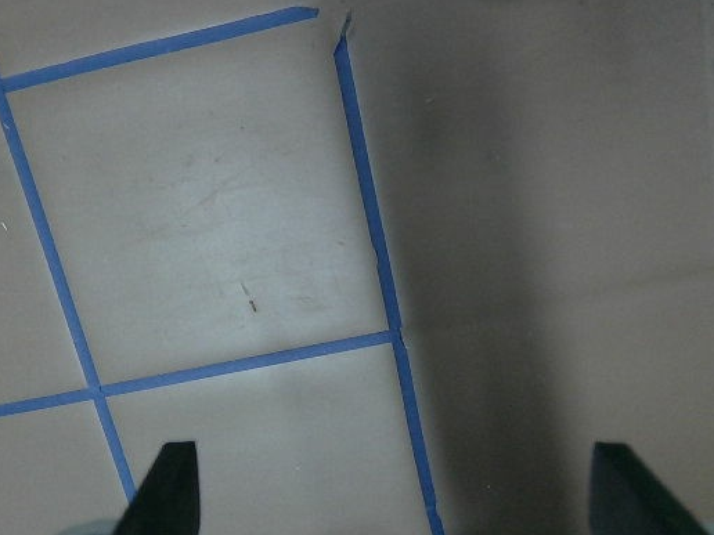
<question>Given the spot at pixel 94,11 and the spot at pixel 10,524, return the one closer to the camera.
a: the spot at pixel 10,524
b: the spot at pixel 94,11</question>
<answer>b</answer>
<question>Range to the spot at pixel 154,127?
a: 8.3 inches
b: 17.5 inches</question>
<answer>b</answer>
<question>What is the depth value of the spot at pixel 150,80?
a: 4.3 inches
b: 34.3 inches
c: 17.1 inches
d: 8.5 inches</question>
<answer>c</answer>
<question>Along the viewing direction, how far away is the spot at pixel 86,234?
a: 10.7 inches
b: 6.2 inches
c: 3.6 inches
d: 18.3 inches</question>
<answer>d</answer>
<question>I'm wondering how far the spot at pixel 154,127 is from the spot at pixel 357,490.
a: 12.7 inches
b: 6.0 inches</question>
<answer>a</answer>
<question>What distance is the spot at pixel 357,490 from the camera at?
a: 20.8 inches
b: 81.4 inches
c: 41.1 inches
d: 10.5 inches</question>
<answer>a</answer>
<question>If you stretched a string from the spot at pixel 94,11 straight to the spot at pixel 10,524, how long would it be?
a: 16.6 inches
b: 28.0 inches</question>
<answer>a</answer>
